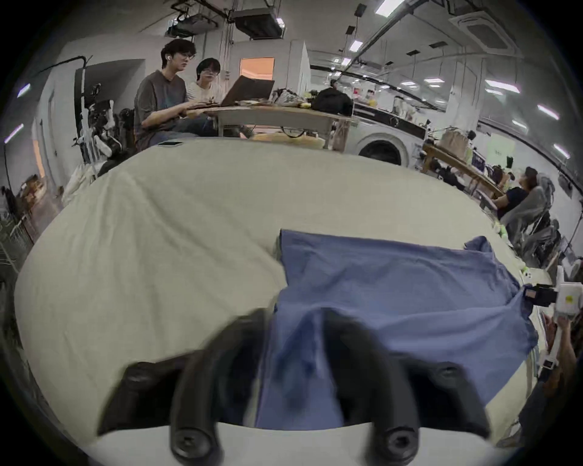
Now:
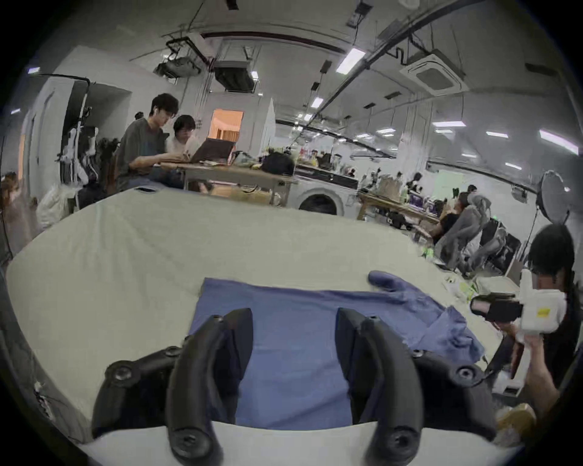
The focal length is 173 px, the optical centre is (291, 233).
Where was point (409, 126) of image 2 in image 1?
[459, 79]
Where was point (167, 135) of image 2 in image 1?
[187, 82]
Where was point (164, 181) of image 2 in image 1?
[194, 131]
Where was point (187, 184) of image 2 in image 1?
[222, 131]
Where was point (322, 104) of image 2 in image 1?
[360, 48]
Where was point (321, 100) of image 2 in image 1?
[359, 44]
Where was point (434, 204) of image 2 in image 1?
[493, 171]
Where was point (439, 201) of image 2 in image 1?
[498, 168]
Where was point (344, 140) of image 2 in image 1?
[387, 87]
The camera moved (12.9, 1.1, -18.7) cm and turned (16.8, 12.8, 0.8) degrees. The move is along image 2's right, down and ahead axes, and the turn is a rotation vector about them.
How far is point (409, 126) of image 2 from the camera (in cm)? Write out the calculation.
In image 1: (459, 79)
Lens distortion: too large to triangulate
Depth by eye ≈ 471.6 cm
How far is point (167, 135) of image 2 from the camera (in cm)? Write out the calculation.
In image 1: (187, 82)
Lens distortion: too large to triangulate
Depth by eye ≈ 115.2 cm
